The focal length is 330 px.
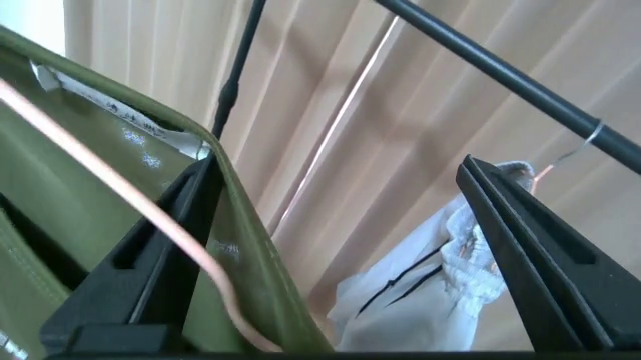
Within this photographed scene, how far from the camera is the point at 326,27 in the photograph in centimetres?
65.6

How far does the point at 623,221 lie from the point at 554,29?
35.6 centimetres

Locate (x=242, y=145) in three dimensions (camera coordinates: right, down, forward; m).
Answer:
(-0.223, -0.101, 0.956)

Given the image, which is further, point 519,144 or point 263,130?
point 263,130

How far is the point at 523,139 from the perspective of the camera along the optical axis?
0.577 metres

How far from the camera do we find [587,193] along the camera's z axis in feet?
1.855

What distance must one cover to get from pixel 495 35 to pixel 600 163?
278 mm

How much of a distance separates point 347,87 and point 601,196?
507mm

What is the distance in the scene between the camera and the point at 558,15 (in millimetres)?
468

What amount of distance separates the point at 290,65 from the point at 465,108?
0.386 meters

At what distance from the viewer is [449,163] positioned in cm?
67.0

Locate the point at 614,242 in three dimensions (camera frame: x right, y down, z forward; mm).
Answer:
(535, 114, 579)

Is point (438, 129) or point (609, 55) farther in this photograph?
point (438, 129)

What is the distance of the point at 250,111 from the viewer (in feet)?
2.873

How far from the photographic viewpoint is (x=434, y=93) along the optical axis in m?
0.616

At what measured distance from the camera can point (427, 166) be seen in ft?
2.284

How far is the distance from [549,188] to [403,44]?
38.0cm

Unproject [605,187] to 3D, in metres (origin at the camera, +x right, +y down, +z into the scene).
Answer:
(0.489, 0.013, 0.547)

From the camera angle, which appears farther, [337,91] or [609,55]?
[337,91]

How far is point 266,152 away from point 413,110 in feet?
1.426

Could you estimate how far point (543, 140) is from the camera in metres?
0.562
